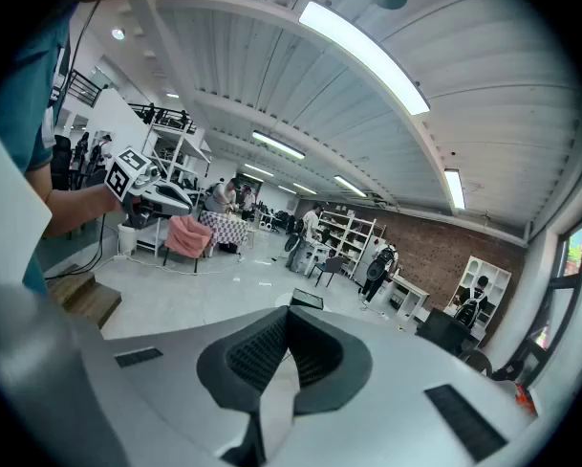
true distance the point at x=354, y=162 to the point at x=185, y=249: 11.5m
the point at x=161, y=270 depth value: 4.8m
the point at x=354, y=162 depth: 9.2m
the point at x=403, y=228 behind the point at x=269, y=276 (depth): 3.5m
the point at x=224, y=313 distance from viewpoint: 4.5m
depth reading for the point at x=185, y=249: 5.5m
